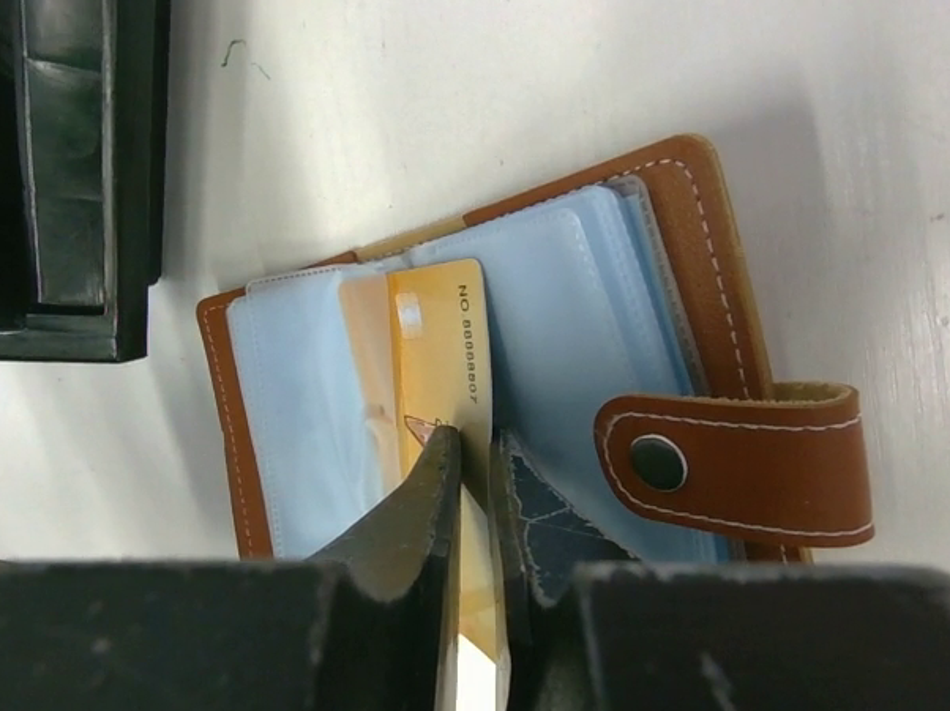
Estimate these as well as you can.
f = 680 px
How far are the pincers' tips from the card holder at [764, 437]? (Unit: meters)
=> The Euclidean distance from the gripper fingertips to the card holder at [764, 437] is 0.060 m.
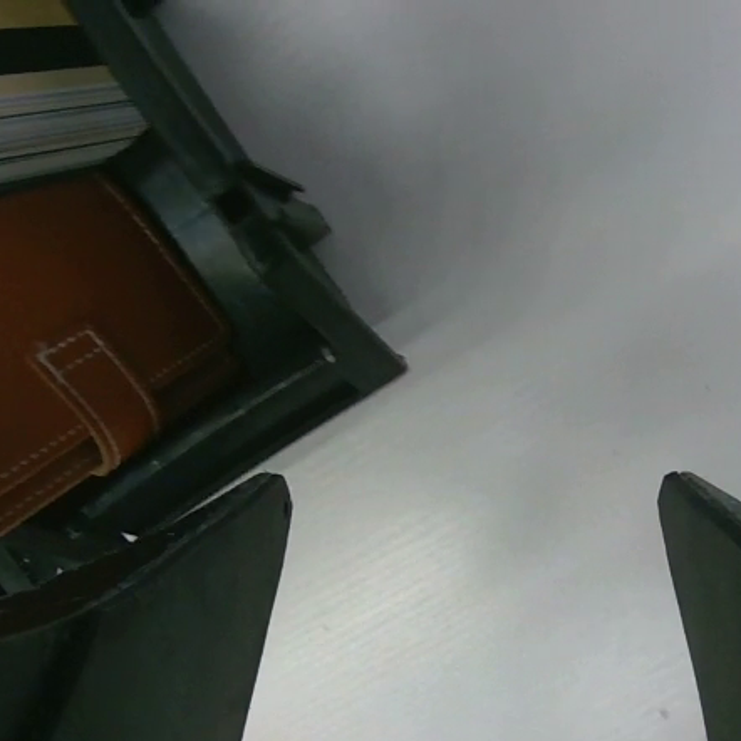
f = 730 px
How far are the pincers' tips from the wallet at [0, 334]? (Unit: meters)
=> The Euclidean distance from the gripper fingertips to the wallet at [0, 334] is 0.135 m.
